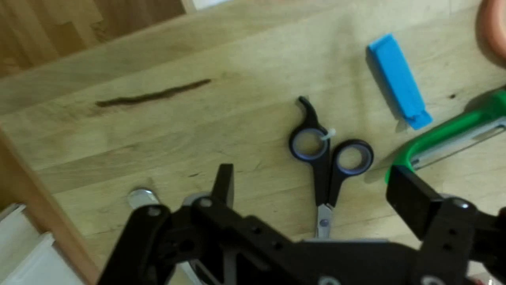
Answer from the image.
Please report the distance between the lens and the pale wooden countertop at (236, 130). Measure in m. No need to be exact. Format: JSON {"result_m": 0.21}
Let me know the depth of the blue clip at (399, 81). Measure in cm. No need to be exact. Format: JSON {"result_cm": 18}
